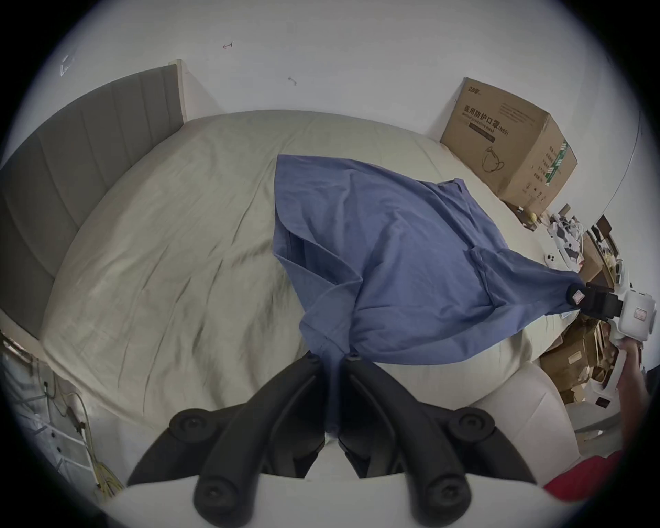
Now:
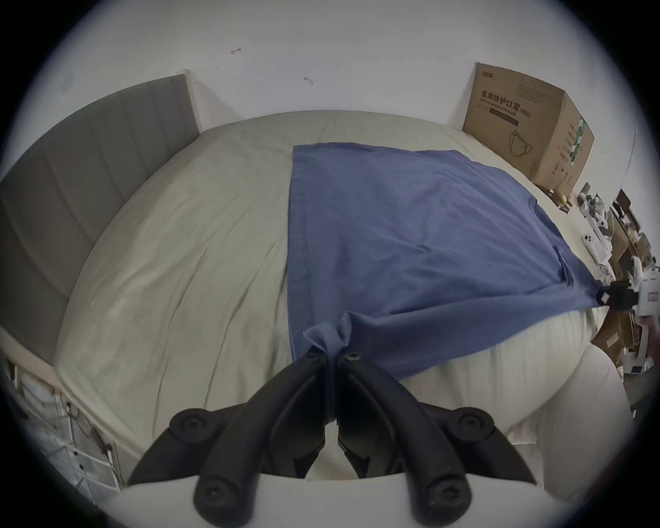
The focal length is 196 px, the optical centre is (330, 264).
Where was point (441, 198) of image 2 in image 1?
[370, 212]
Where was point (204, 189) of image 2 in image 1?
[174, 189]
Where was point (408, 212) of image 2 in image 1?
[330, 225]
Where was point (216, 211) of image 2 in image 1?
[180, 212]
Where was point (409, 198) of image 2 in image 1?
[337, 212]
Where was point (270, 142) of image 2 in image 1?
[239, 145]
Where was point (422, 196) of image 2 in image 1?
[351, 210]
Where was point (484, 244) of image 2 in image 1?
[398, 258]
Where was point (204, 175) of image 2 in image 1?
[177, 174]
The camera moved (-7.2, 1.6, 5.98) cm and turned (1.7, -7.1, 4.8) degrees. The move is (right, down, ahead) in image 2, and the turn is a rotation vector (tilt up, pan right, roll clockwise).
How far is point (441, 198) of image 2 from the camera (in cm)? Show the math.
Same point in image 1: (370, 212)
Lens distortion: too large to triangulate
Estimated depth: about 26.9 cm
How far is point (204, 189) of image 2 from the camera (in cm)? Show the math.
Same point in image 1: (174, 189)
Lens distortion: too large to triangulate
Estimated depth: about 30.8 cm
